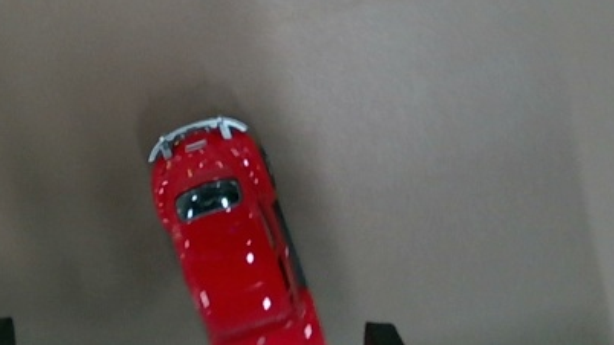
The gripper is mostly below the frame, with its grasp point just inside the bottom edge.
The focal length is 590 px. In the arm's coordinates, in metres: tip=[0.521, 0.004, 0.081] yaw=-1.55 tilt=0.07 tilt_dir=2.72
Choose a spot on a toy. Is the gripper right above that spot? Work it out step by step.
Toy: pixel (216, 196)
Where the gripper would land: (206, 268)
Offset right in the picture ≈ 0.004 m
Offset up in the picture ≈ 0.026 m
Picture right, in the arm's axes = (cos(yaw), sin(yaw)) = (cos(-1.55), sin(-1.55)) = (0.021, -1.000)
Picture up, in the arm's axes = (-sin(yaw), cos(yaw)) = (1.000, 0.021)
Move = offset right * picture right + offset up * picture up = 0.004 * (0.021, -1.000) + 0.026 * (1.000, 0.021) = (0.026, -0.003) m
New position = tip + move = (0.521, 0.004) + (0.026, -0.003) = (0.547, 0.001) m
Distance to move = sqrt(0.026^2 + (-0.003)^2) = 0.026 m
Lined up (within 0.02 m)? 0.026 >= 0.02, so no
